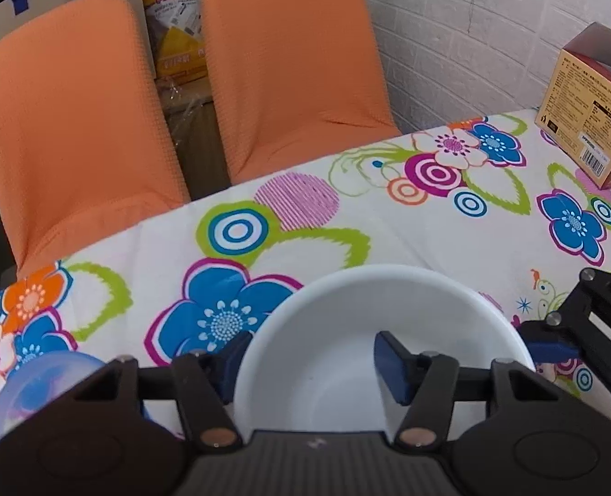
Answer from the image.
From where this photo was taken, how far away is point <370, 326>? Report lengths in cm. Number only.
14.4
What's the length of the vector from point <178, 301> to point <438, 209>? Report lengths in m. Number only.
0.177
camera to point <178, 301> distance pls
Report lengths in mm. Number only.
177
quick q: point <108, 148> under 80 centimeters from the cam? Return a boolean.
true
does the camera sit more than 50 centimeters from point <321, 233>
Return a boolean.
false
